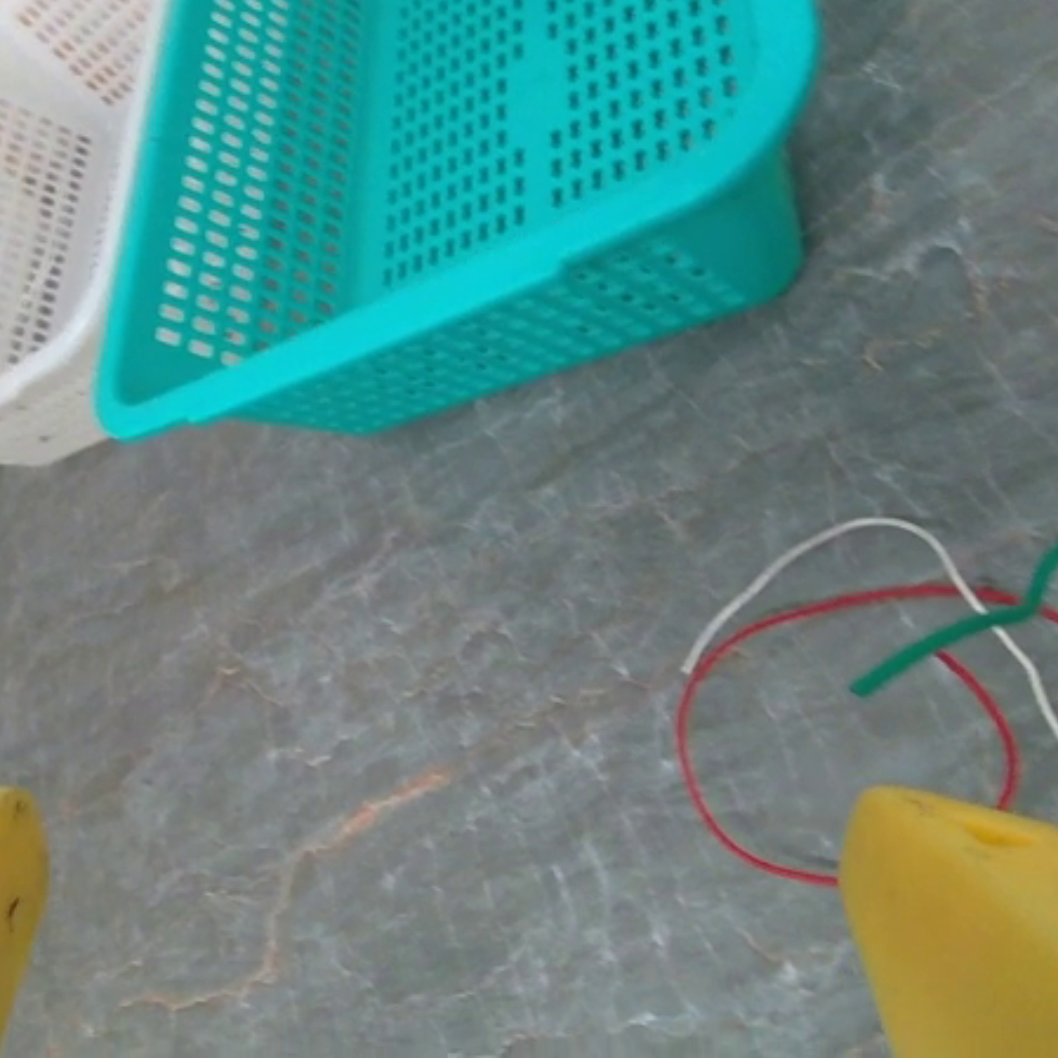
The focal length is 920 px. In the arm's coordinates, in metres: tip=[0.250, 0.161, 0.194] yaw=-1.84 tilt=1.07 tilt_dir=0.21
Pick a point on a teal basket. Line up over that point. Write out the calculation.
Teal basket: at (453, 163)
Where the gripper would land: (927, 878)
Offset right in the picture ≈ -0.133 m
Offset up in the picture ≈ 0.298 m
Picture right, in the arm's axes = (cos(yaw), sin(yaw)) = (cos(-1.84), sin(-1.84)) = (-0.266, -0.964)
Picture up, in the arm's axes = (-sin(yaw), cos(yaw)) = (0.964, -0.266)
Move = offset right * picture right + offset up * picture up = -0.133 * (-0.266, -0.964) + 0.298 * (0.964, -0.266) = (0.323, 0.049) m
New position = tip + move = (0.250, 0.161) + (0.323, 0.049) = (0.573, 0.210) m
Length of the move = sqrt(0.323^2 + 0.049^2) = 0.327 m
Lined up before the move (within 0.02 m)? 0.327 >= 0.02, so no
